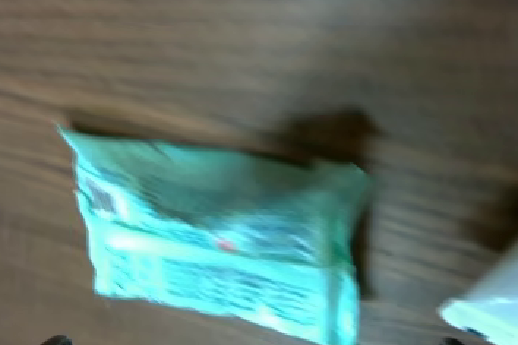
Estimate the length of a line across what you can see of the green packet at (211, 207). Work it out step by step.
Physical span: about 6.4 cm
Endpoints: (198, 312), (219, 149)
Span in pixels = sqrt((219 - 198)^2 + (312 - 149)^2) = 164 px
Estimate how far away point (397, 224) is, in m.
0.17
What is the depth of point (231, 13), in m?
0.16
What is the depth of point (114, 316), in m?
0.25
